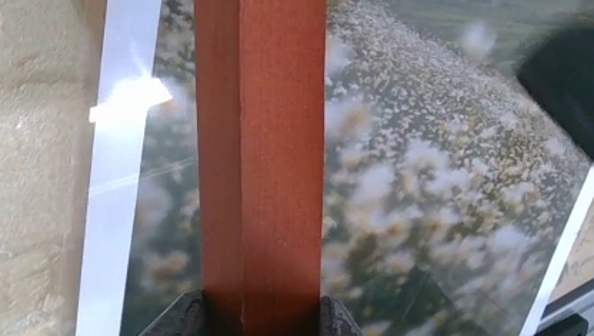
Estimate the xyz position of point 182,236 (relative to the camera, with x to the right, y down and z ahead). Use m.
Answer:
(-0.043, 0.026, 0.231)

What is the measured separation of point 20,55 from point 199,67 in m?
0.083

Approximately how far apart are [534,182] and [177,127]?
0.691 ft

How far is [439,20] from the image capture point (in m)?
0.251

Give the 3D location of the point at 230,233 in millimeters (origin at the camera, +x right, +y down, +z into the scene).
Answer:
(-14, 14, 126)

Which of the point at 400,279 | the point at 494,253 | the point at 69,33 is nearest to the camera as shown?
the point at 69,33

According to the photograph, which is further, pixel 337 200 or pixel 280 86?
pixel 337 200

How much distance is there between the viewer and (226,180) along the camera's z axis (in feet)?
0.408

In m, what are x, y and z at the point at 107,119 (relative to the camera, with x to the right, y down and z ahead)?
(-0.061, -0.015, 0.198)

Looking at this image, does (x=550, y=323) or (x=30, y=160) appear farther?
(x=550, y=323)

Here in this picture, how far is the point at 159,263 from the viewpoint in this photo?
9.10 inches

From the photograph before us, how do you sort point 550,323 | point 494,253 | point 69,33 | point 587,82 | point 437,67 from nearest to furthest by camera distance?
point 587,82
point 69,33
point 437,67
point 494,253
point 550,323

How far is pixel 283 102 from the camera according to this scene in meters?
0.122

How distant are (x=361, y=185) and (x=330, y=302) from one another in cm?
13.5

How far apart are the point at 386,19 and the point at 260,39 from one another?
13.1 cm

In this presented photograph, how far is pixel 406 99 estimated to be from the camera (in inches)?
10.21

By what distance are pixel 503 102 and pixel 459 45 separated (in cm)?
4.7

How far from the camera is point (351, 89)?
0.243 meters

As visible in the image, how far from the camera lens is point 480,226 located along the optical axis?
1.066ft

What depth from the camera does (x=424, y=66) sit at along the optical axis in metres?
0.257

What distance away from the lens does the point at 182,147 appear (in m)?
0.216

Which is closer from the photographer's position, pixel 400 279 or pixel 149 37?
pixel 149 37

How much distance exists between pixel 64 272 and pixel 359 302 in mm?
144
